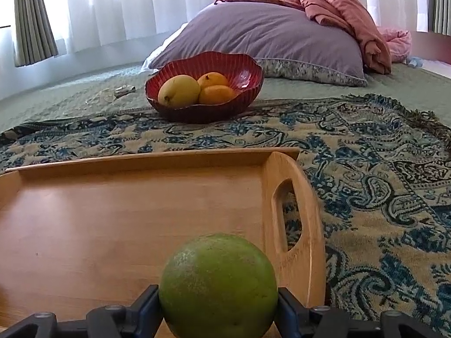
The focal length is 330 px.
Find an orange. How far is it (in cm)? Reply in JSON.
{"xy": [216, 93], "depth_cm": 52.4}
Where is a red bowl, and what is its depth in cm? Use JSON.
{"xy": [242, 72], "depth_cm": 56.9}
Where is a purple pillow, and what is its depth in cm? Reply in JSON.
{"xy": [291, 46], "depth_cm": 78.0}
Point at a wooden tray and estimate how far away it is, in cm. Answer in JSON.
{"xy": [73, 237], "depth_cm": 26.2}
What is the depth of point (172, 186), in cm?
31.8
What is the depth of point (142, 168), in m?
0.352
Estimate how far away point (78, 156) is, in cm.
43.3
